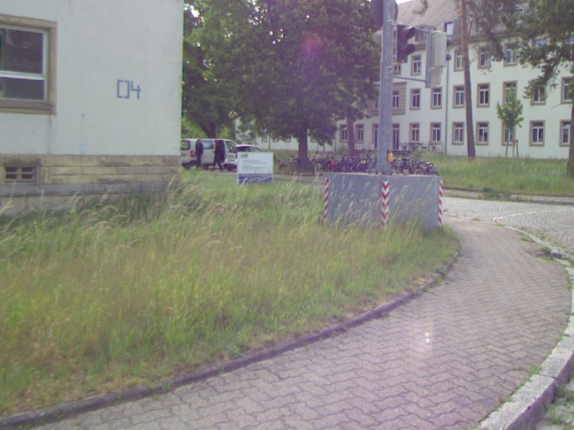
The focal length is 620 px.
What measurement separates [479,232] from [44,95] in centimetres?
1126

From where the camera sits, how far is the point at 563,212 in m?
15.1

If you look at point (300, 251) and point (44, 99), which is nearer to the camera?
point (300, 251)

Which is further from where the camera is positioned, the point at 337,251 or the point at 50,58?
the point at 50,58

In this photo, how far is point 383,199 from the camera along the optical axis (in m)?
9.21

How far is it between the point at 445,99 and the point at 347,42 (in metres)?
33.7

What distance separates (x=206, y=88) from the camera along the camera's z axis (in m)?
50.8

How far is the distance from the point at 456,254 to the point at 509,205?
9301mm

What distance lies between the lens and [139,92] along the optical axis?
56.3 ft

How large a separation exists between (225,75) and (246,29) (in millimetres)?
2428

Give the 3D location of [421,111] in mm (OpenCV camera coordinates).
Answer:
(14094, -10361, 63082)

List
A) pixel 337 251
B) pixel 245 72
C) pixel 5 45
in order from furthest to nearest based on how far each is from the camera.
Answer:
pixel 245 72 > pixel 5 45 > pixel 337 251

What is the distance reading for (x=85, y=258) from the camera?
20.2ft

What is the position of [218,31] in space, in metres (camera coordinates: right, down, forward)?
(-3.28, -8.57, 29.81)

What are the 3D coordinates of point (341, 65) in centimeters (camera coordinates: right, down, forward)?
(298, -771, 3261)

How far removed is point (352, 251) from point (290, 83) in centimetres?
2389

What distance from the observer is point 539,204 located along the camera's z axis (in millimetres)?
17208

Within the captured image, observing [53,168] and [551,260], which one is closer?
[551,260]

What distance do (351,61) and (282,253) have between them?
75.7 feet

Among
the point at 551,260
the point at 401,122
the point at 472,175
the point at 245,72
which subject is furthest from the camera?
the point at 401,122

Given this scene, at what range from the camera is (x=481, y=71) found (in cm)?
5651

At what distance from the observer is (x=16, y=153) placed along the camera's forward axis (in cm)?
1562

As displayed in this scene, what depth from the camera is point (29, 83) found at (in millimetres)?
18475
